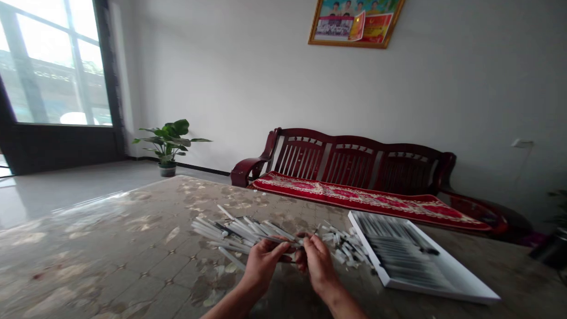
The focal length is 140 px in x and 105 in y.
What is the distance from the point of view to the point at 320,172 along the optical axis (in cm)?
143.9

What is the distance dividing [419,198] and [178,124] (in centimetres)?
256.7

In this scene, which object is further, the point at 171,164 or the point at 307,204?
the point at 171,164

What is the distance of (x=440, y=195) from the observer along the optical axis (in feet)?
4.106

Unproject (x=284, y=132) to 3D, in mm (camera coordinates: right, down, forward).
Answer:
(20, -377, 1513)

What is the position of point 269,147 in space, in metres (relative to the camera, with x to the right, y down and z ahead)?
(-0.135, -0.167, 1.529)

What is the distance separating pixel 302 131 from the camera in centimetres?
147.8

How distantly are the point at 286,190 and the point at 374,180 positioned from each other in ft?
3.084

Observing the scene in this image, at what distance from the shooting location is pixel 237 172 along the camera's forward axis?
1024 mm

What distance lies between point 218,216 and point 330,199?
28.27 inches

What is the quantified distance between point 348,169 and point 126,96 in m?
2.824

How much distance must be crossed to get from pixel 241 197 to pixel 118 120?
2.475 meters

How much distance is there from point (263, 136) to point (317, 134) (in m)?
0.558

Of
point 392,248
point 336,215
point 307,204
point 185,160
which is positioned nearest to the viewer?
point 392,248

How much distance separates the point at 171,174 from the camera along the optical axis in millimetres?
1810

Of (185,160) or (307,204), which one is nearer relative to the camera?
(307,204)

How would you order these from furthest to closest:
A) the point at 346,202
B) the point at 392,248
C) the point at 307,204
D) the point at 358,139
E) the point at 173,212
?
the point at 358,139
the point at 346,202
the point at 307,204
the point at 173,212
the point at 392,248

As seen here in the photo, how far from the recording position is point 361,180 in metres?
1.396

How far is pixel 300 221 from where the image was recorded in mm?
535

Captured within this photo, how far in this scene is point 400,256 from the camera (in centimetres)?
37.8

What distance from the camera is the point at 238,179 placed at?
1.035 m

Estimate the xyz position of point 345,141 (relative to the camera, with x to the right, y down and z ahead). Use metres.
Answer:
(0.633, -0.250, 1.417)

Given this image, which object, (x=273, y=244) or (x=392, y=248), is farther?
(x=392, y=248)
